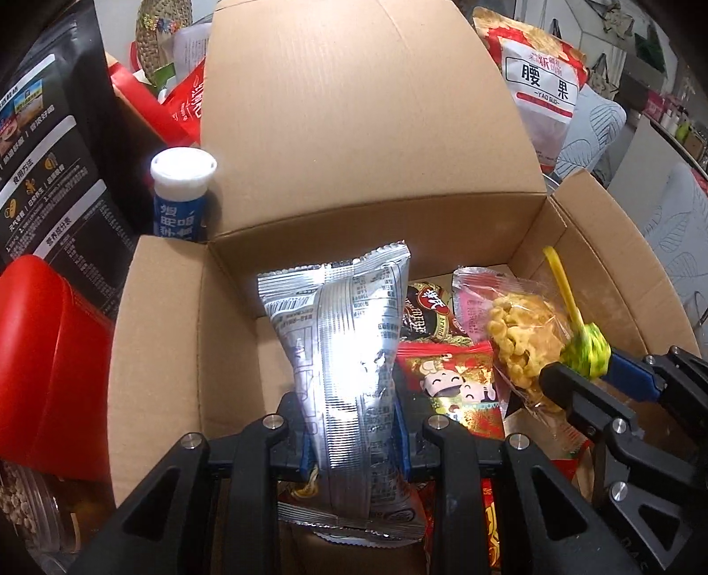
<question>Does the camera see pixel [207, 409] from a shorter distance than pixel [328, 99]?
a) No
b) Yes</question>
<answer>b</answer>
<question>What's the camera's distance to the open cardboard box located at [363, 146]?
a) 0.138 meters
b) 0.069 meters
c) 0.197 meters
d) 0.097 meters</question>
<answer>a</answer>
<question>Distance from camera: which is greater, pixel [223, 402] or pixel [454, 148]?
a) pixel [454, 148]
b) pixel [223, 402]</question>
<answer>a</answer>
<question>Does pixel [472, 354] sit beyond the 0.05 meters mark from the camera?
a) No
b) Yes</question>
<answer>b</answer>
